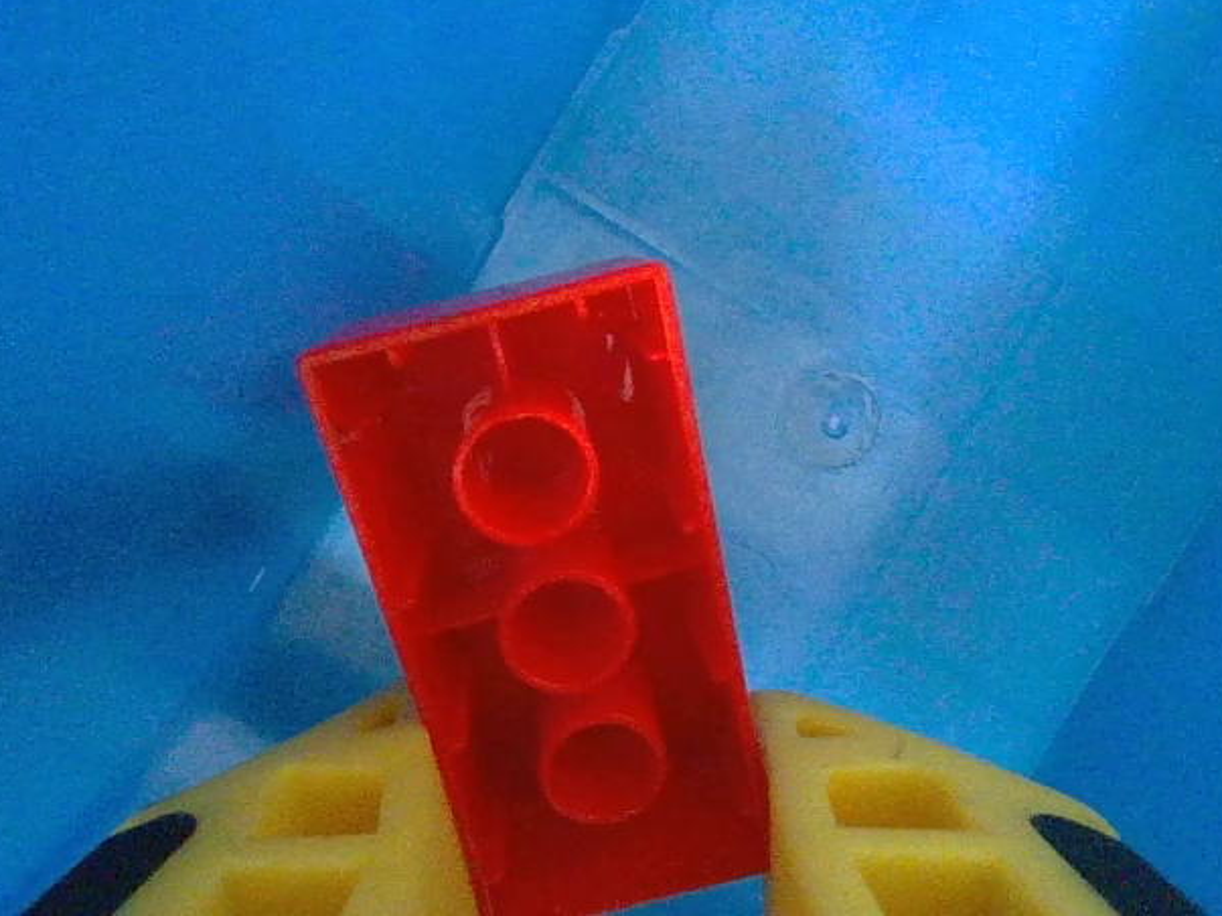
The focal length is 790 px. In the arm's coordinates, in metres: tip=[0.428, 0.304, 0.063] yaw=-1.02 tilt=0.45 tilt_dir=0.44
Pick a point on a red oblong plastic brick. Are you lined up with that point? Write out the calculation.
Red oblong plastic brick: at (495, 414)
Where the gripper would land: (613, 730)
Offset right in the picture ≈ -0.012 m
Offset up in the picture ≈ 0.036 m
Picture right, in the arm's axes = (cos(yaw), sin(yaw)) = (cos(-1.02), sin(-1.02)) = (0.523, -0.852)
Picture up, in the arm's axes = (-sin(yaw), cos(yaw)) = (0.852, 0.523)
Move = offset right × picture right + offset up × picture up = -0.012 × (0.523, -0.852) + 0.036 × (0.852, 0.523) = (0.024, 0.029) m
Target = tip + move = (0.428, 0.304) + (0.024, 0.029) = (0.452, 0.333) m
Distance to move = √(0.024² + 0.029²) = 0.038 m
Lined up (within 0.02 m)? 0.038 ≥ 0.02, so no
